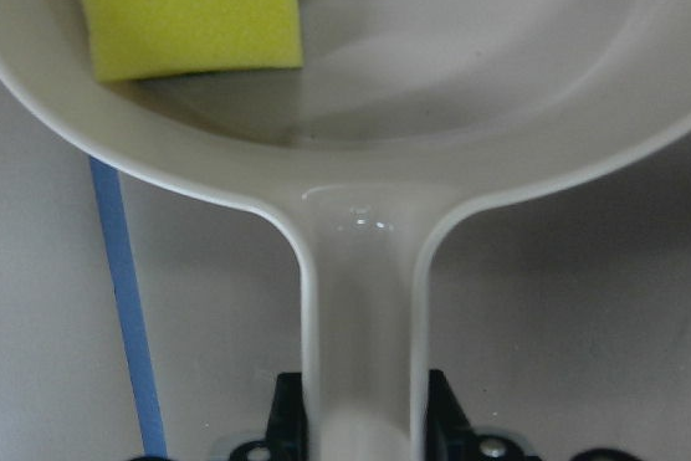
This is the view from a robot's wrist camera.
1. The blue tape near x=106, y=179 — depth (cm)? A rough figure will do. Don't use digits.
twenty-one centimetres
